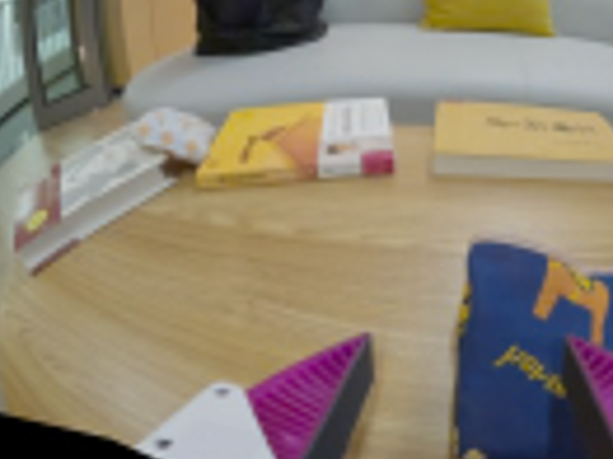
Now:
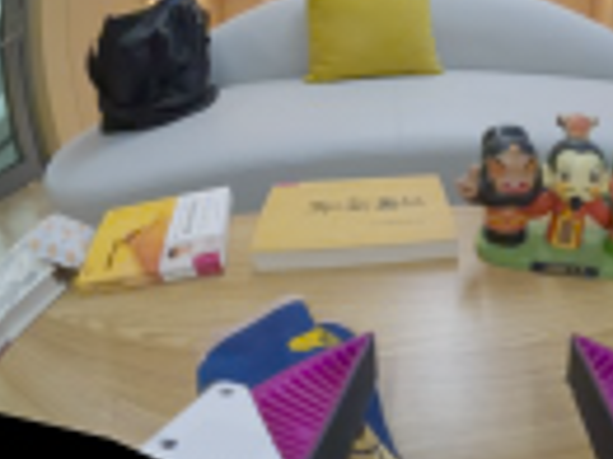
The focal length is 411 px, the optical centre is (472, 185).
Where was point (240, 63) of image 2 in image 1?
[350, 4]
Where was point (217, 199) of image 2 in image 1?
[375, 106]
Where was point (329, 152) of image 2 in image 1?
[460, 90]
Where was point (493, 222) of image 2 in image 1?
out of view
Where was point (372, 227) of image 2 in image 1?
[554, 144]
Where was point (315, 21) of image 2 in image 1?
out of view
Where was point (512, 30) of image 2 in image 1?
out of view
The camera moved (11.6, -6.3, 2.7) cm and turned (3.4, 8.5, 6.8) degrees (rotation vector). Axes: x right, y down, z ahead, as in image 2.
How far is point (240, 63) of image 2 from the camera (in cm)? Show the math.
In image 1: (350, 4)
Lens distortion: too large to triangulate
Depth by eye ≈ 113.1 cm
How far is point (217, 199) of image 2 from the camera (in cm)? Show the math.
In image 1: (375, 106)
Lens distortion: too large to triangulate
Depth by eye ≈ 43.2 cm
